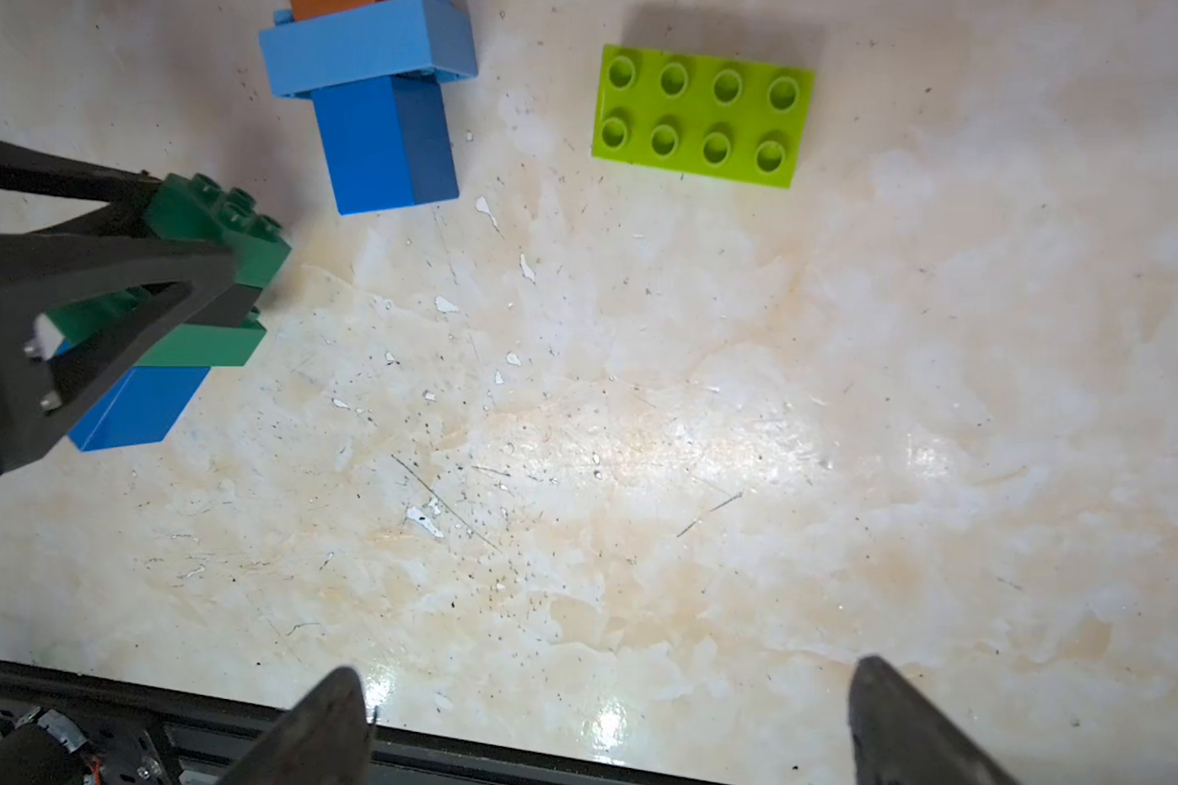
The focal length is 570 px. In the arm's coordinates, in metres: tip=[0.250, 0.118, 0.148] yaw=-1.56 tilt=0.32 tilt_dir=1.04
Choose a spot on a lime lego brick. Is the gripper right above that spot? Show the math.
Lime lego brick: pixel (687, 114)
Going straight down, the gripper lands at: (704, 403)
Offset right in the image ≈ -0.008 m
Offset up in the image ≈ 0.095 m
Image right, in the arm's axes = (cos(yaw), sin(yaw)) = (cos(-1.56), sin(-1.56)) = (0.011, -1.000)
Image up, in the arm's axes = (-sin(yaw), cos(yaw)) = (1.000, 0.011)
Move = offset right × image right + offset up × image up = -0.008 × (0.011, -1.000) + 0.095 × (1.000, 0.011) = (0.095, 0.009) m
Target = tip + move = (0.250, 0.118) + (0.095, 0.009) = (0.345, 0.127) m
Length of the move = √(0.095² + 0.009²) = 0.095 m
Lined up (within 0.02 m)? 0.095 ≥ 0.02, so no
